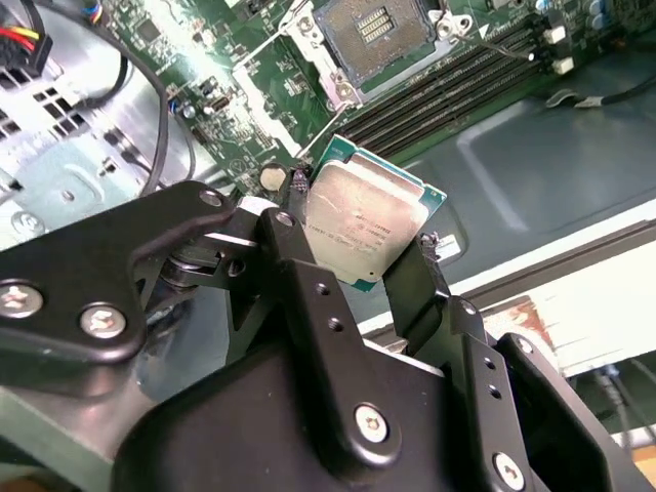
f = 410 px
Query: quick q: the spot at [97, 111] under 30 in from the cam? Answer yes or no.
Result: Yes.
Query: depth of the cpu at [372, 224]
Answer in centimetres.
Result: Around 14.9 cm.
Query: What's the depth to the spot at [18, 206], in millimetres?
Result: The depth is 231 mm.
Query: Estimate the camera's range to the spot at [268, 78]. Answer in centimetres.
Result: Estimated at 26.7 cm.
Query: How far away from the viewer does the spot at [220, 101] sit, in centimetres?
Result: Close to 27.6 cm.
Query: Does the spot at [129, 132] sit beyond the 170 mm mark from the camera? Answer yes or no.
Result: Yes.
